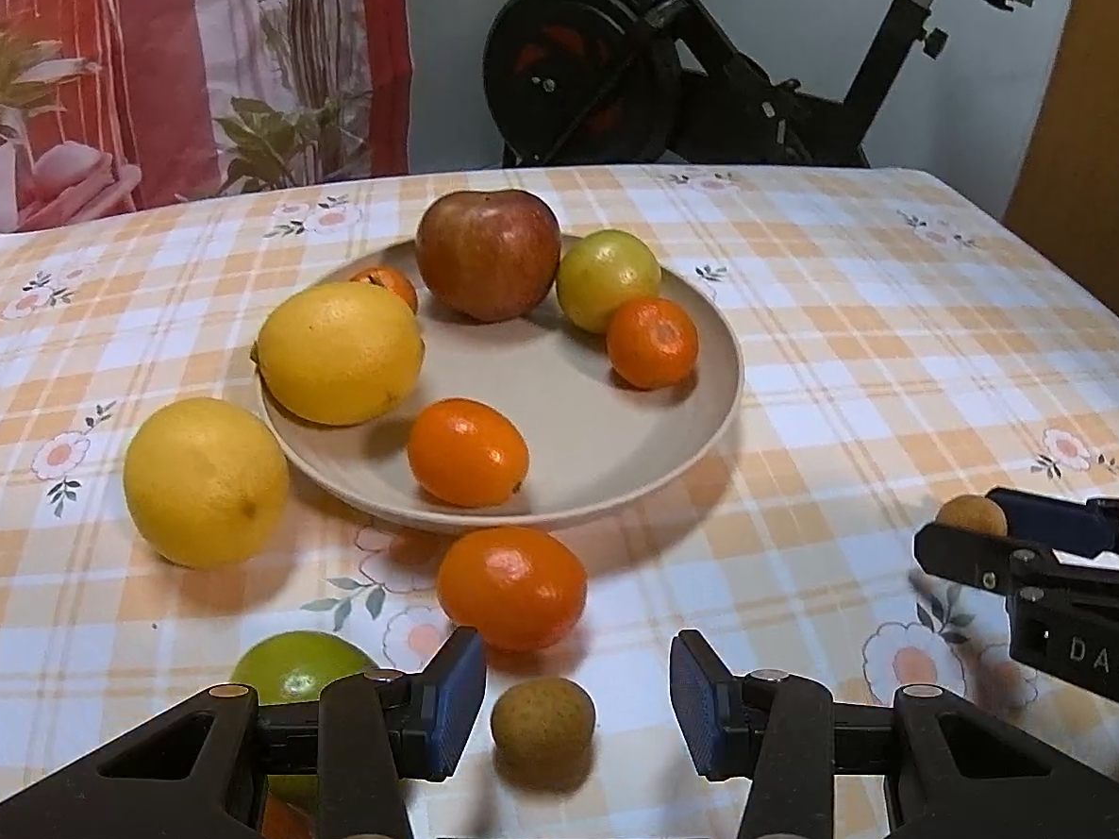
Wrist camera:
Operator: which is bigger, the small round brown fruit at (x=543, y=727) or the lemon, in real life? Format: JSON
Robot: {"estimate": "lemon"}
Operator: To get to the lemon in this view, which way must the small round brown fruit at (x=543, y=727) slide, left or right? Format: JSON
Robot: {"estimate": "left"}
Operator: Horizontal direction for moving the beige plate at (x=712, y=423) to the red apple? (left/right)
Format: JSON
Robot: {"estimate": "left"}
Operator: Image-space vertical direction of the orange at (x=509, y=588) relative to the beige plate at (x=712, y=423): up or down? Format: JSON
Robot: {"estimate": "down"}
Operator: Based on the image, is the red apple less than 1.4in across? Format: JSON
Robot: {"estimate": false}
